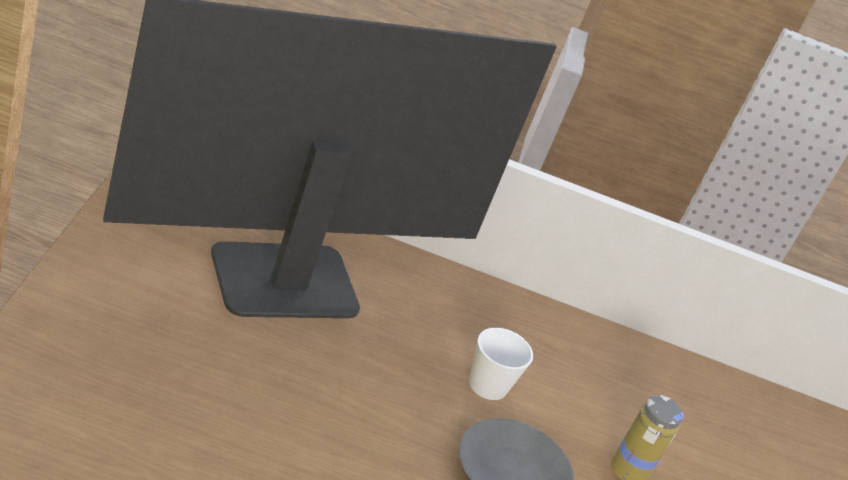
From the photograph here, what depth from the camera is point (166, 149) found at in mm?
1766

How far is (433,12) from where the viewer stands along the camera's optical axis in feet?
14.545

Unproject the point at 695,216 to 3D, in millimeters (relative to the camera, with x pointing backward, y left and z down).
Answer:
(-3441, -742, -64)

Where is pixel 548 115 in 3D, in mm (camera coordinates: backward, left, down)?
(-3565, -352, -352)

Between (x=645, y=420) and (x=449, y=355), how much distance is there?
33.6 cm

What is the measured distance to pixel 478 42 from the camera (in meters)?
1.806

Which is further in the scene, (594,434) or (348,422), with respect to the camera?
(594,434)

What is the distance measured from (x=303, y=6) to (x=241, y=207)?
2414 millimetres

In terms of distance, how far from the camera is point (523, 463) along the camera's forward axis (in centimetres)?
184.5

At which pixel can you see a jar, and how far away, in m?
(647, 439), 1.826 m

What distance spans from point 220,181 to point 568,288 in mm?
665

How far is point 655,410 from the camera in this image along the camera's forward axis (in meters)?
1.815

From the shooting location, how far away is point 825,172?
3294 millimetres

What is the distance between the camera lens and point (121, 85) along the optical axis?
3.489 metres

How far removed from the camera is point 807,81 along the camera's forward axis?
10.389 ft

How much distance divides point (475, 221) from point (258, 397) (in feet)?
1.567

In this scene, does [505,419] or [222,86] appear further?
[505,419]
